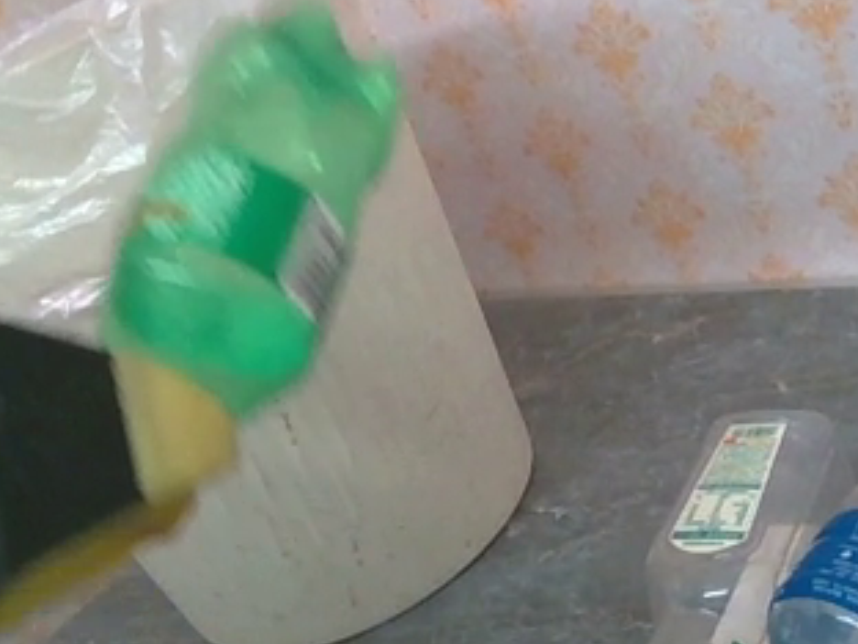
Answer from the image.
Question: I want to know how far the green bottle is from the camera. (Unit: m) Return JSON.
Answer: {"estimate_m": 0.265}

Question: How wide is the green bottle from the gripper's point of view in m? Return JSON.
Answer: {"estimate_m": 0.053}

